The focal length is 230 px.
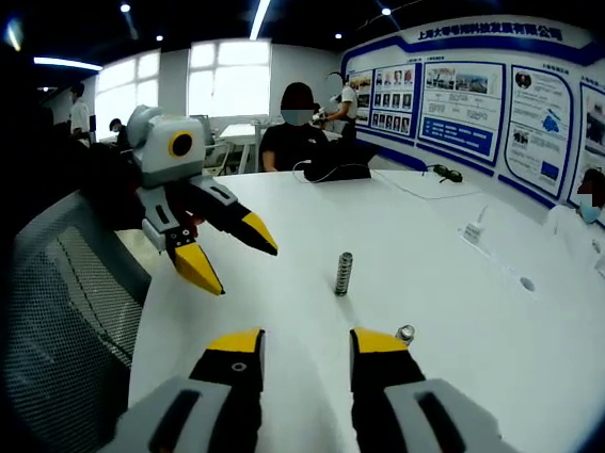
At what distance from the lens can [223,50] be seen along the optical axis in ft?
10.641

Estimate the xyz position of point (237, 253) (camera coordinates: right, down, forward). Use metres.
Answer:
(-0.098, 0.040, 0.328)

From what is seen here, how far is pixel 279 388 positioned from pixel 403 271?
0.235 meters

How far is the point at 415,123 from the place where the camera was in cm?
244.8

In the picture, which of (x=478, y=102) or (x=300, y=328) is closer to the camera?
(x=300, y=328)

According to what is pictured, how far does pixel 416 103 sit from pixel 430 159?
0.780 m

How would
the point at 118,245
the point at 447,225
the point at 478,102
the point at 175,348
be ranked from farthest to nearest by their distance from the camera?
the point at 478,102, the point at 447,225, the point at 118,245, the point at 175,348

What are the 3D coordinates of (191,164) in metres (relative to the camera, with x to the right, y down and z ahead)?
(-0.109, -0.060, 0.196)

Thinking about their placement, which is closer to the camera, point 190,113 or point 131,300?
point 131,300

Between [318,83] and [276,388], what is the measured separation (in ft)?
16.734

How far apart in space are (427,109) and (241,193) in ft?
8.899

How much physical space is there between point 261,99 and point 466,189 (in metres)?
4.344

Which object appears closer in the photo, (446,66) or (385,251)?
(385,251)

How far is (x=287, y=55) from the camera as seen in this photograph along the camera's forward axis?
12.002 feet

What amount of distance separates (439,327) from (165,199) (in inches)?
12.47

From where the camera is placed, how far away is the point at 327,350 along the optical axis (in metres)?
0.193

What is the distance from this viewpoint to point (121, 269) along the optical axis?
0.219 metres

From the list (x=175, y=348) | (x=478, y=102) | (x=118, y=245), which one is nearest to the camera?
(x=175, y=348)

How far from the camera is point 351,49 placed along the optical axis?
3435 mm

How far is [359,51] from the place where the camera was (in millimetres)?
3234

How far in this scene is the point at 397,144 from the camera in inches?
114.12

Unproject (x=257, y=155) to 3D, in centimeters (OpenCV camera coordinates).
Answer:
(-27.2, -43.2, 129.3)

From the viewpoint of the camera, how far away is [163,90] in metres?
3.234
